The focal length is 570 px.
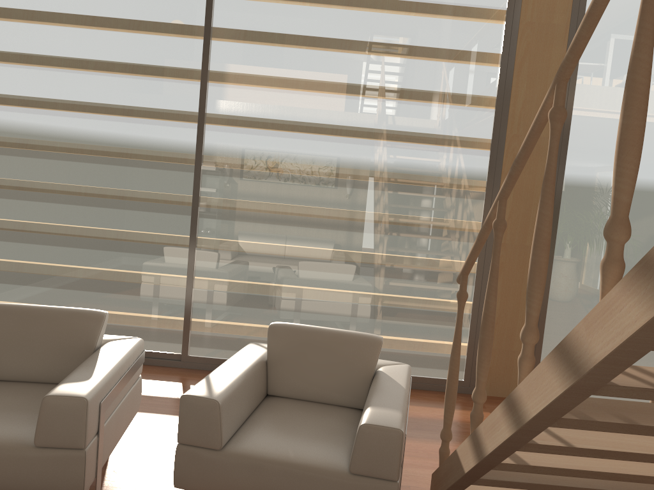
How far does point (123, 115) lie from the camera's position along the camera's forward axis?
13.6 ft

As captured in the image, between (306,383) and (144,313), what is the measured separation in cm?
199

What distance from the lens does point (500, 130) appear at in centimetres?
412

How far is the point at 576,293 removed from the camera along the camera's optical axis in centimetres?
424

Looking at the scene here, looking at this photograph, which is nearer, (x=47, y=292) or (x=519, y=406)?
(x=519, y=406)

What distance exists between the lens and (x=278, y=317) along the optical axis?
13.9 ft

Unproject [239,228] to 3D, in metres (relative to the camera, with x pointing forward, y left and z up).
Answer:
(4.19, 0.65, 0.13)

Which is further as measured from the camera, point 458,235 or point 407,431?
point 458,235

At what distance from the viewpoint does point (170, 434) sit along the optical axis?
315 cm

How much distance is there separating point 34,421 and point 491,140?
3353mm

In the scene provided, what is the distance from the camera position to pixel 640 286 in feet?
3.50

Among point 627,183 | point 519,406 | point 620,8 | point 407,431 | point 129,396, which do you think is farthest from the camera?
point 620,8

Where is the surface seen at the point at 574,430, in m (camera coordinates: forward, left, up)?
(1.96, -0.86, -0.64)

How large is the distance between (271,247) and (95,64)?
184 centimetres

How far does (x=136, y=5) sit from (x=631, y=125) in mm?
3813

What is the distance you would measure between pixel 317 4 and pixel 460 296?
257 cm

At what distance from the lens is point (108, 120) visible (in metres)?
4.15

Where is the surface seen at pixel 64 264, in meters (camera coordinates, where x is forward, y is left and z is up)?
(4.25, 1.97, -0.15)

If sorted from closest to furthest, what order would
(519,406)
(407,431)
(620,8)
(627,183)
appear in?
(627,183), (519,406), (407,431), (620,8)

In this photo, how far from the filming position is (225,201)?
4.18m

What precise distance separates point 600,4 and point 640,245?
3.31 metres

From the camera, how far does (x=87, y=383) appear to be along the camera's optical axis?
7.37 ft

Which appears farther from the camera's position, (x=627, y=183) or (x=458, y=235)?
(x=458, y=235)
